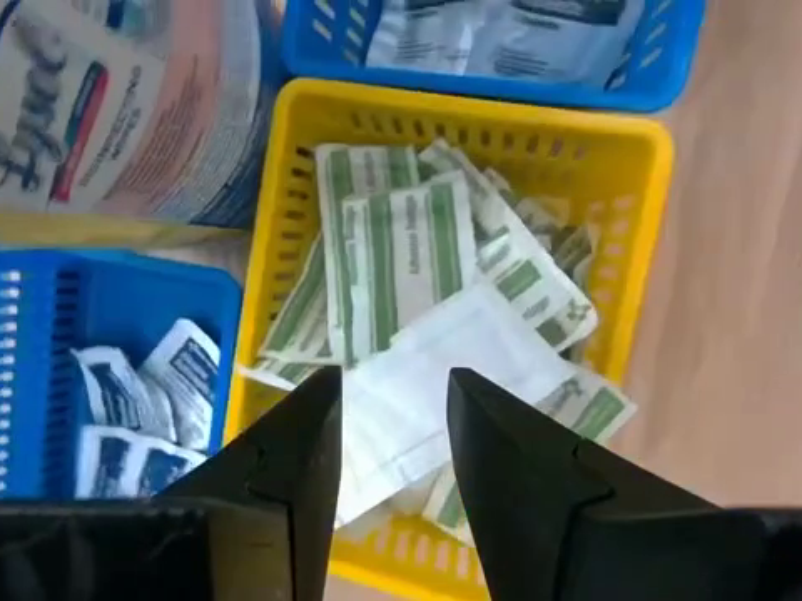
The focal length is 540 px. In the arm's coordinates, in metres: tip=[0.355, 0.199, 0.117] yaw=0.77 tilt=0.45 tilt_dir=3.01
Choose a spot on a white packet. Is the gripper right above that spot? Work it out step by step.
White packet: at (401, 384)
Going straight down, the gripper lands at: (439, 372)
Offset right in the picture ~ -0.011 m
Offset up in the picture ~ -0.004 m
Picture right, in the arm's axes = (cos(yaw), sin(yaw)) = (cos(0.77), sin(0.77)) = (0.718, 0.696)
Picture up, in the arm's axes = (-sin(yaw), cos(yaw)) = (-0.696, 0.718)
Move = offset right * picture right + offset up * picture up = -0.011 * (0.718, 0.696) + (-0.004) * (-0.696, 0.718) = (-0.005, -0.011) m
Target = tip + move = (0.355, 0.199) + (-0.005, -0.011) = (0.350, 0.188) m
Length of the move = sqrt((-0.005)**2 + (-0.011)**2) = 0.012 m
Lined up (within 0.02 m)? 0.012 < 0.02, so yes
